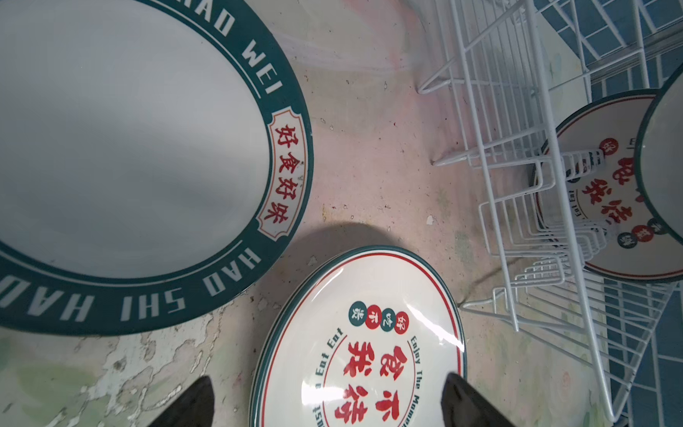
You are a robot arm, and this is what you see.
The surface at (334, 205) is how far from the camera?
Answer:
21.9 cm
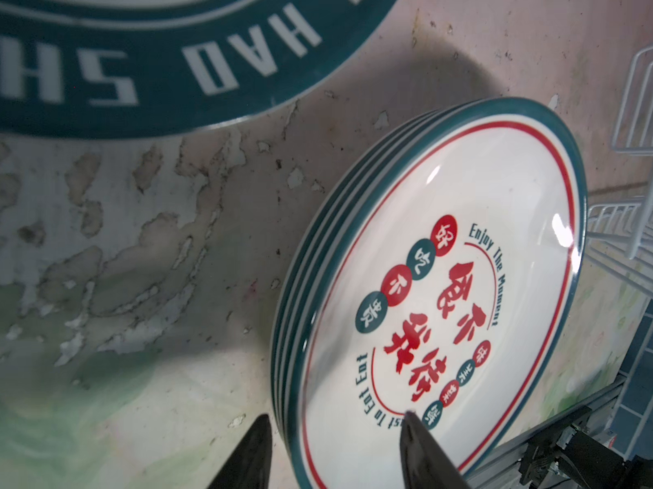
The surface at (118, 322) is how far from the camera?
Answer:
9.6 cm
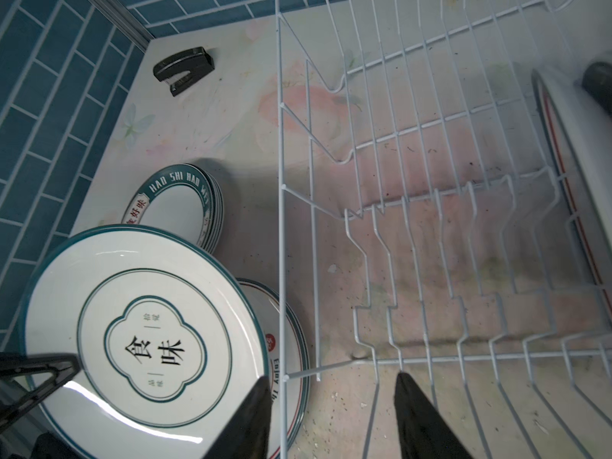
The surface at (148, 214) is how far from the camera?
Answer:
43.4 cm
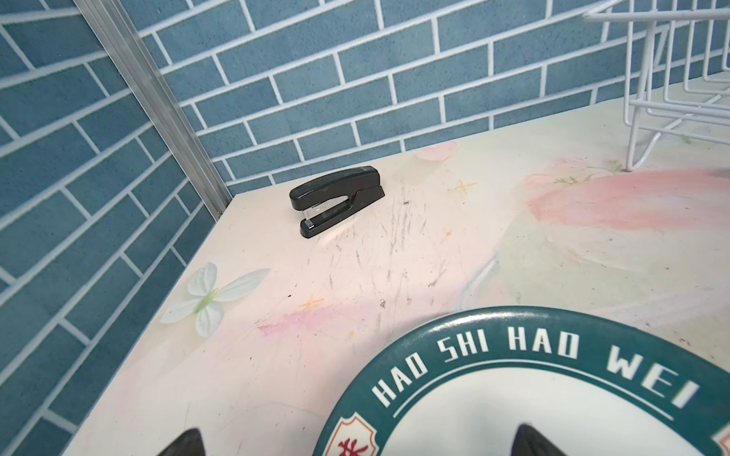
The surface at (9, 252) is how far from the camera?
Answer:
26.5 cm
